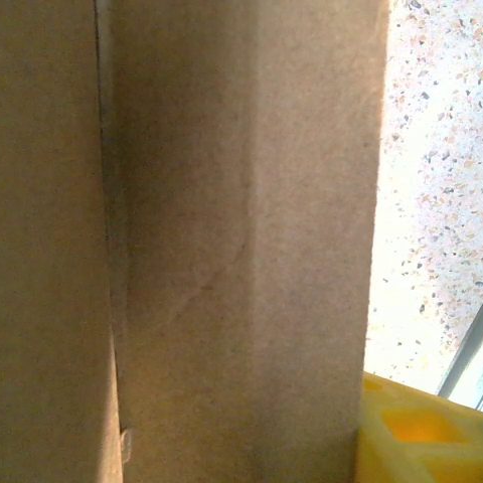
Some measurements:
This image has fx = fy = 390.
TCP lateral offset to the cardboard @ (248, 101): 0.1 cm to the right
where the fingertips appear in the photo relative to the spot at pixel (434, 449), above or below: above
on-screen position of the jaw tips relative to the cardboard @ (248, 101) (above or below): below
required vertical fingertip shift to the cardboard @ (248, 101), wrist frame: 6.6 cm up
